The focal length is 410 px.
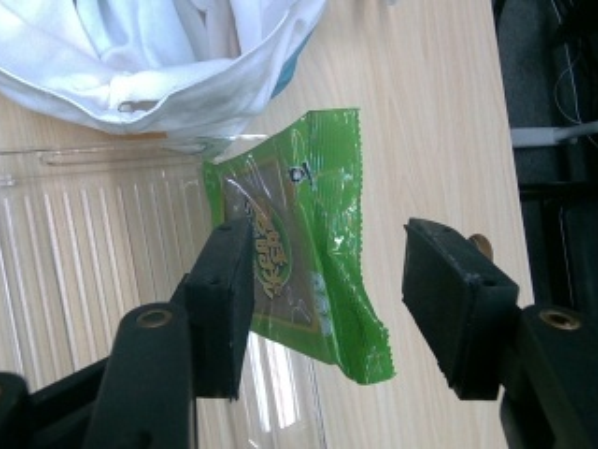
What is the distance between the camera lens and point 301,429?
12.64 inches

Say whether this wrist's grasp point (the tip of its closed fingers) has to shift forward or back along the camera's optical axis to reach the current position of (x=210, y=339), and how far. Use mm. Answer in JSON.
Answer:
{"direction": "back", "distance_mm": 39}

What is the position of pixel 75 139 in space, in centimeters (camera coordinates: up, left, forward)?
(5.4, 14.1, 25.3)

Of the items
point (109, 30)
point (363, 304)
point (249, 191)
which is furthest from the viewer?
point (109, 30)

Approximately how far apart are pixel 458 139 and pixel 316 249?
305mm

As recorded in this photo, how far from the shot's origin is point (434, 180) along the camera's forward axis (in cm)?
39.8

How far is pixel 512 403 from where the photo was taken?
0.225 ft

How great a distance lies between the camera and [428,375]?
38.6 cm

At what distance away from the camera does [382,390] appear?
360 millimetres

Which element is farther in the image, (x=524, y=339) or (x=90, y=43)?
(x=90, y=43)

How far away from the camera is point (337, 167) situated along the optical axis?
170mm

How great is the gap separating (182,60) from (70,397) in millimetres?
254

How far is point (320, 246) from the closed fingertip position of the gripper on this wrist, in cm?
6.0

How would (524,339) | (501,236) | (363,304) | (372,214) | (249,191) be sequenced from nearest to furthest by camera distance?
(524,339) < (363,304) < (249,191) < (372,214) < (501,236)

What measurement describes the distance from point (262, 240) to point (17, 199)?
0.151 metres

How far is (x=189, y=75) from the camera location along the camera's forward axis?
0.217 metres

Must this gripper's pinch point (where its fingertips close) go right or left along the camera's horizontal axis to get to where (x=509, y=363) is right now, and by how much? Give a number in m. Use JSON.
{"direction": "right", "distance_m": 0.029}

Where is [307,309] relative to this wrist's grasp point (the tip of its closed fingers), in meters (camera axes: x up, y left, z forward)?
(-0.034, 0.004, 0.079)

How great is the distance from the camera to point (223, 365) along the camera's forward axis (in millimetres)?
75

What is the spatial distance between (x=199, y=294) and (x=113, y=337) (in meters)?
0.221

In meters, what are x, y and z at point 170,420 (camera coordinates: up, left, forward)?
(-0.024, 0.016, 0.049)

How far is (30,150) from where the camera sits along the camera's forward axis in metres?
0.242

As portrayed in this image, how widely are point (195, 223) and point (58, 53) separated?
0.129 meters

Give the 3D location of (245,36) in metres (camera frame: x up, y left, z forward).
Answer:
(0.111, 0.031, 0.239)

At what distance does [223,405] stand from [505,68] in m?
1.500

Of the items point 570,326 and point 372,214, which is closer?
point 570,326
